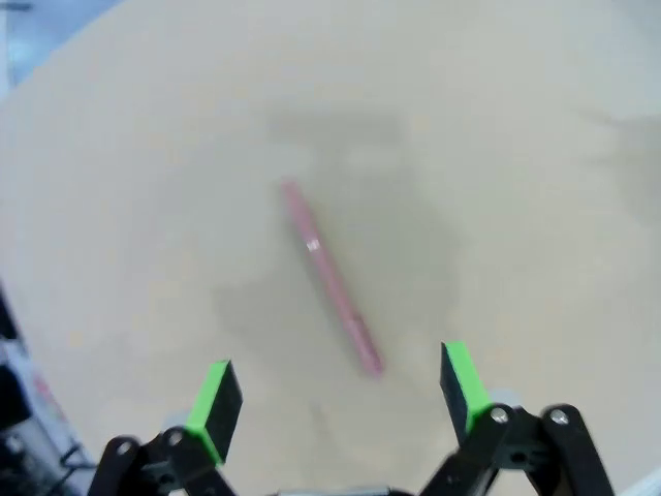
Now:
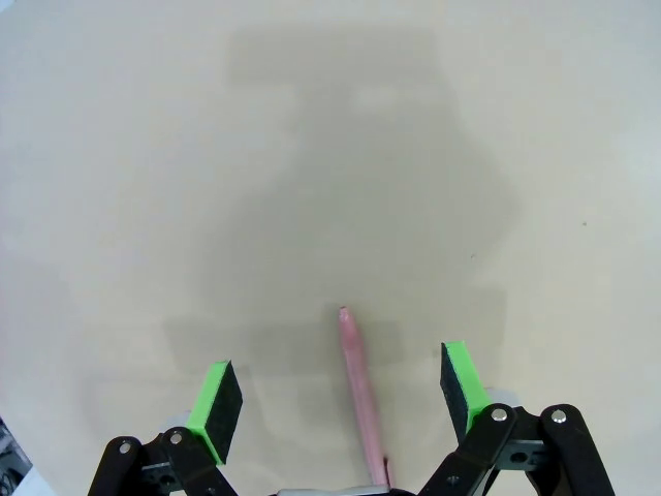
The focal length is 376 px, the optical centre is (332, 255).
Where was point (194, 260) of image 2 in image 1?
[189, 175]
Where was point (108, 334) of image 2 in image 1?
[135, 252]
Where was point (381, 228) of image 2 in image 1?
[297, 123]
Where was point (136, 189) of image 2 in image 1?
[150, 141]
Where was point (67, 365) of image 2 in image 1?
[104, 296]
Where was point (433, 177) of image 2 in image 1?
[321, 84]
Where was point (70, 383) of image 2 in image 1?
[107, 314]
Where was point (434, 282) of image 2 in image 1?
[342, 149]
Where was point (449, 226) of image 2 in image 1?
[340, 110]
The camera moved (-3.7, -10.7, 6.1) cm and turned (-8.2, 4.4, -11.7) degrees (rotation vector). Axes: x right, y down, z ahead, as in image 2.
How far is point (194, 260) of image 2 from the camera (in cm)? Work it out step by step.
Match in image 1: (189, 175)
Lens distortion: too large to triangulate
Depth by eye: about 15.3 cm
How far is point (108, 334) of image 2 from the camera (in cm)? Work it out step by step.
Match in image 1: (135, 252)
Lens distortion: too large to triangulate
Depth by eye: about 16.7 cm
